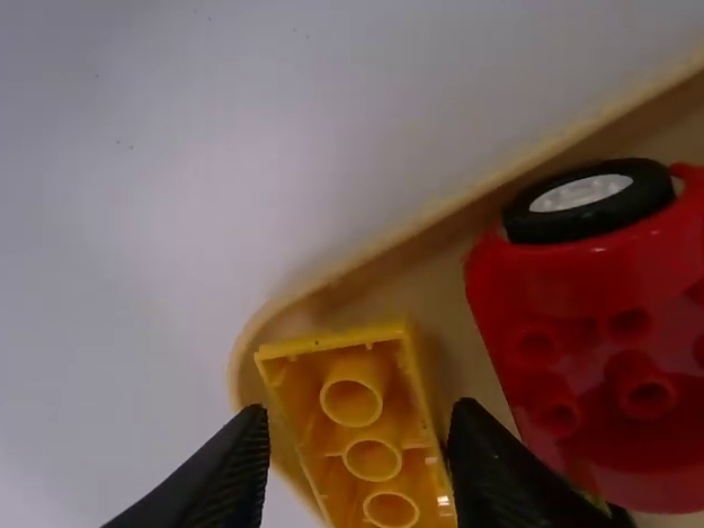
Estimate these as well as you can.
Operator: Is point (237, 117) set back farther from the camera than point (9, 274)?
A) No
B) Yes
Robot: A) No
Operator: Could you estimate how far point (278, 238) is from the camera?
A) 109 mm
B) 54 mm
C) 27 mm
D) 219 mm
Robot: A) 109 mm
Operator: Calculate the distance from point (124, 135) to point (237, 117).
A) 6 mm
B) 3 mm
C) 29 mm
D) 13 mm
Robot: C) 29 mm
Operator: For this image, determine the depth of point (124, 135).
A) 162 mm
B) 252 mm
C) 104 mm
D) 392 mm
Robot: C) 104 mm
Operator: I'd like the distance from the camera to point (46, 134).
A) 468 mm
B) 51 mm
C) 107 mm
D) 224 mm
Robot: C) 107 mm
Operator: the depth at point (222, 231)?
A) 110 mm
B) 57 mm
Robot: A) 110 mm
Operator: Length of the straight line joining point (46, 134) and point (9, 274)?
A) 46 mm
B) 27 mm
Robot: A) 46 mm
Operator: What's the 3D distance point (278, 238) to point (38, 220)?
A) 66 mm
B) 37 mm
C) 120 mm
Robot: A) 66 mm
